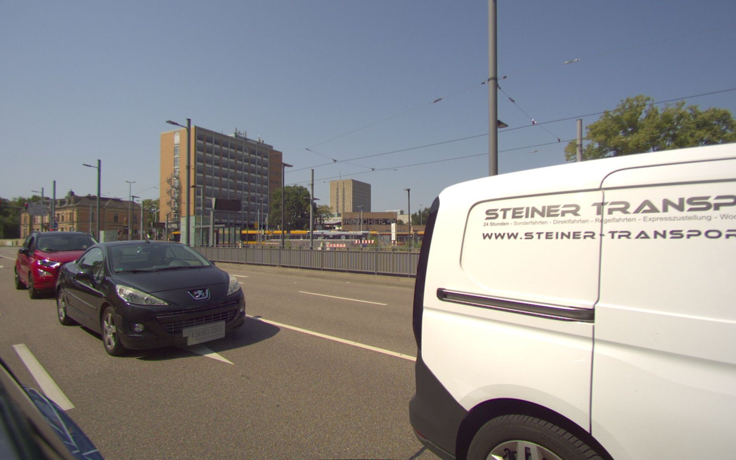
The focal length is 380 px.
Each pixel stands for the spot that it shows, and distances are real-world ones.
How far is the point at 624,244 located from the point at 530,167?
0.55 meters

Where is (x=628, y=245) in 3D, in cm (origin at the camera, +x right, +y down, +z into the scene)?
(103, 6, 148)

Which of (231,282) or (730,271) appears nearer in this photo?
(730,271)

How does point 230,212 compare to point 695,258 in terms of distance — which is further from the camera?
point 230,212

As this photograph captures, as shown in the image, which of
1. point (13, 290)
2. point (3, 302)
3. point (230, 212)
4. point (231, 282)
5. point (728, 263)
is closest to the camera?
point (728, 263)

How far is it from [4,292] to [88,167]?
32116mm

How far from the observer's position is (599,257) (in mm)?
1508

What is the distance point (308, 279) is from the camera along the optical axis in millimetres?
14855

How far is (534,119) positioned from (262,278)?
1408 cm

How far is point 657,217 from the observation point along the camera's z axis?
1464 millimetres

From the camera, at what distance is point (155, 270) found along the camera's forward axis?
17.0 ft

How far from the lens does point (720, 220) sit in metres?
1.33

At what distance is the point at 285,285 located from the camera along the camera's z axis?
12.6m

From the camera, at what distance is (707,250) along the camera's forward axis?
134cm

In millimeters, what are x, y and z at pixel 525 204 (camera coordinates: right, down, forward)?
(741, -107, 1737)

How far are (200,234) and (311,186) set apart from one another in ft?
66.8

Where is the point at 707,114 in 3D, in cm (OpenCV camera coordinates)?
(124, -40, 137)

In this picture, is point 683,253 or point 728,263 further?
point 683,253

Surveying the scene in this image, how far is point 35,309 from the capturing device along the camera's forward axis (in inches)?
314

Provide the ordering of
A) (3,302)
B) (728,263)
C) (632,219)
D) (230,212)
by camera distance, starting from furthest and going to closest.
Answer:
(230,212), (3,302), (632,219), (728,263)

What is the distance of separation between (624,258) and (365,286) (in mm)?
11501

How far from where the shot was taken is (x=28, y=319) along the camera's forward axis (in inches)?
274

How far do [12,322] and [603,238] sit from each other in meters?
9.01
